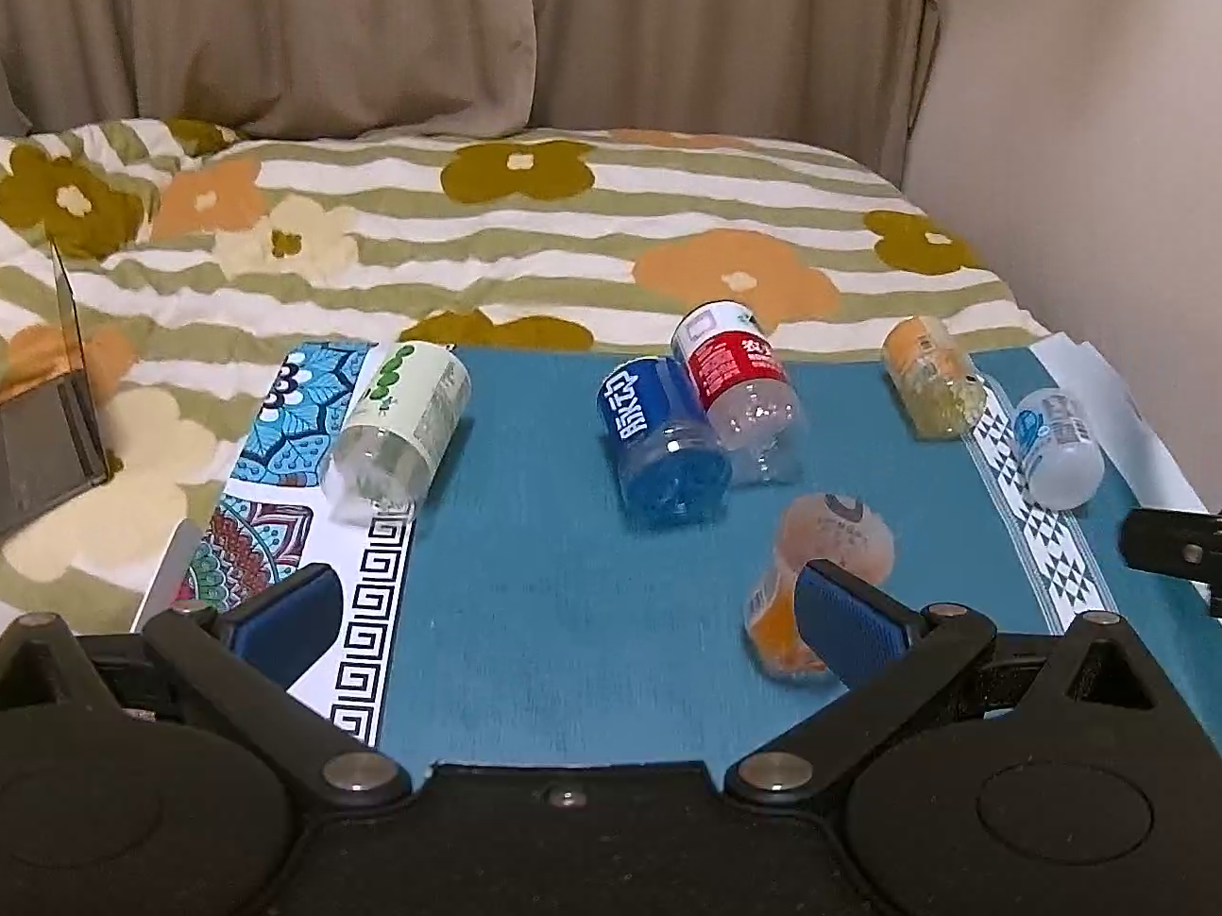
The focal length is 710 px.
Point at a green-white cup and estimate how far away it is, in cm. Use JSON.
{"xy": [399, 420], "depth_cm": 38.4}
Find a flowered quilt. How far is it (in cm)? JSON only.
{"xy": [489, 227], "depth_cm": 104.9}
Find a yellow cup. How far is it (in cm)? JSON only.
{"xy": [933, 378], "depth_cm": 44.8}
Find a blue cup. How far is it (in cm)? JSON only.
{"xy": [664, 444], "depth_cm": 38.0}
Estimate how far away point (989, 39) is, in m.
1.050
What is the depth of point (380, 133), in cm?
135.4
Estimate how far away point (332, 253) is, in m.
1.009
